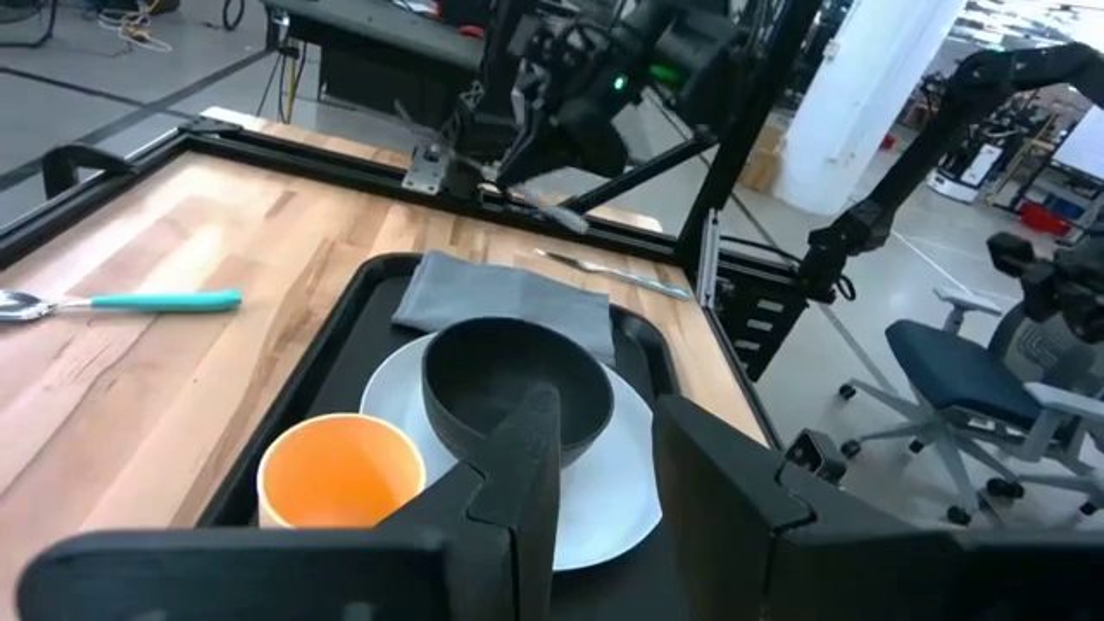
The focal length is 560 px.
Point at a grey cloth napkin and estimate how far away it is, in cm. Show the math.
Location: (457, 290)
Endpoints: (409, 286), (611, 330)
Size in pixels = √((611 − 409)² + (330 − 286)²) = 207 px
True size ≈ 23.2 cm
Distance = focal length × true size ÷ size in pixels = 560 × 23.2 ÷ 207 = 62.8 cm
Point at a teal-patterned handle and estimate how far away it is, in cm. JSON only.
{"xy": [209, 301], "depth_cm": 51.7}
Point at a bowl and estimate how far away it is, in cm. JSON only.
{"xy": [504, 364], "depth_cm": 49.7}
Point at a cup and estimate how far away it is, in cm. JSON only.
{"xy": [342, 466], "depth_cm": 35.4}
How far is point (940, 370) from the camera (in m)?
1.918
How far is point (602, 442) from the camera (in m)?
0.489
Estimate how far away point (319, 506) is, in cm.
36.6
